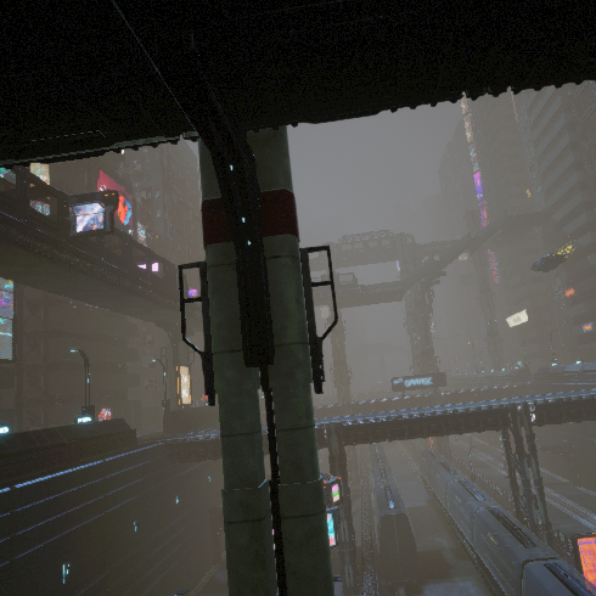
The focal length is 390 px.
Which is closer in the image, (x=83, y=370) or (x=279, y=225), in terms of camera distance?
(x=279, y=225)

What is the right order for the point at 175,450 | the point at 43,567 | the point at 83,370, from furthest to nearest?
the point at 83,370 > the point at 175,450 > the point at 43,567

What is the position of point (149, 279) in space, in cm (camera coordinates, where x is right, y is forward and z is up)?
(-1175, 3249, 132)

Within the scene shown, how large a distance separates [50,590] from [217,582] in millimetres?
16705

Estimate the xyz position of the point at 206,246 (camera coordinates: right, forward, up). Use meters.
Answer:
(-2.11, 9.46, 1.16)

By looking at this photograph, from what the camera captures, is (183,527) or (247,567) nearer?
(247,567)

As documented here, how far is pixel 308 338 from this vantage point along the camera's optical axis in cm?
900

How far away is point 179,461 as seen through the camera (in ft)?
96.2

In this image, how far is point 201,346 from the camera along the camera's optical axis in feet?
218

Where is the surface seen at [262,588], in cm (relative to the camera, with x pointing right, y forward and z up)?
(-73, 754, -593)

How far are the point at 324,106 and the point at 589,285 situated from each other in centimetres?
5954

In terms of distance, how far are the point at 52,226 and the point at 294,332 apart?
20.2m

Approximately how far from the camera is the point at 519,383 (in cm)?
5243

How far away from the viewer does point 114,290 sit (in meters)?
29.4

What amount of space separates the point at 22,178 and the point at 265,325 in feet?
64.1

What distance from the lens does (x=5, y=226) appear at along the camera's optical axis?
20112mm

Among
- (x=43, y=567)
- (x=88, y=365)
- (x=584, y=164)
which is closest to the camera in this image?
(x=43, y=567)

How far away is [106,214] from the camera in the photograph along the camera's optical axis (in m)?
23.5

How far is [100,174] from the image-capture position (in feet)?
143

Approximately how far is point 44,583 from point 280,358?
726 inches

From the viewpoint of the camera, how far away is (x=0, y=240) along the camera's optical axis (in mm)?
20094

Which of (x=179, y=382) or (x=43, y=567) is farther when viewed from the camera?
(x=179, y=382)

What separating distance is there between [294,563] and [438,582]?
2796 cm
